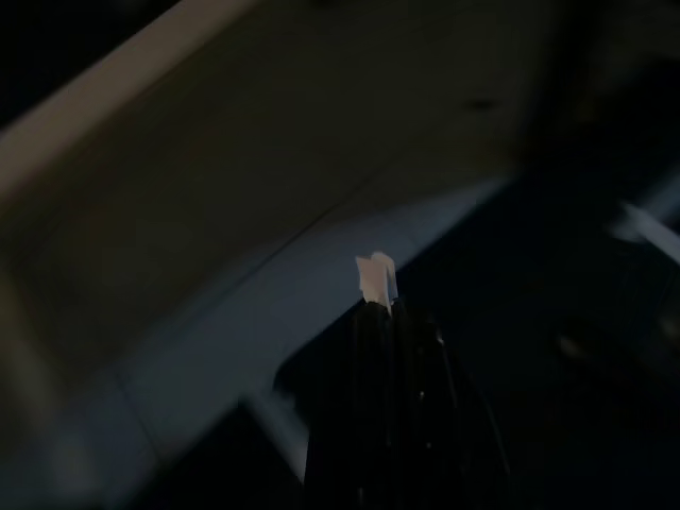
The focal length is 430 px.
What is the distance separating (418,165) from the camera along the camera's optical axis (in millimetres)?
839

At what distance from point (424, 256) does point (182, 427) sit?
52.1 centimetres

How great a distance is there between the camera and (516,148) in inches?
30.76

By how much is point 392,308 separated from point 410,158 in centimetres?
78.2

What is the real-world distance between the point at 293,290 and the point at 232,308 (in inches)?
4.74

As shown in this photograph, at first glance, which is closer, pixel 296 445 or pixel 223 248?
pixel 296 445

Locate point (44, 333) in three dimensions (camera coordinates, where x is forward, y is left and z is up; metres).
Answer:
(0.834, 0.586, -0.154)

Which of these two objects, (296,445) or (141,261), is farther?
(141,261)

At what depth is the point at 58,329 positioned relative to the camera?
83.2 centimetres

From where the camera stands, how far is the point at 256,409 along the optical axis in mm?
727

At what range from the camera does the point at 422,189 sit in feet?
2.691

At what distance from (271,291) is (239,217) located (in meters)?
0.173

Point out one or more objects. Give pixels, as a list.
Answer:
- white scrap [375,276]

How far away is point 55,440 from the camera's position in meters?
0.773

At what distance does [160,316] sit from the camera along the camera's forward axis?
2.668ft

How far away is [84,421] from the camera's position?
0.775m

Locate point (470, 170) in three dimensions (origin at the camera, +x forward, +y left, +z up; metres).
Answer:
(0.819, -0.240, 0.160)
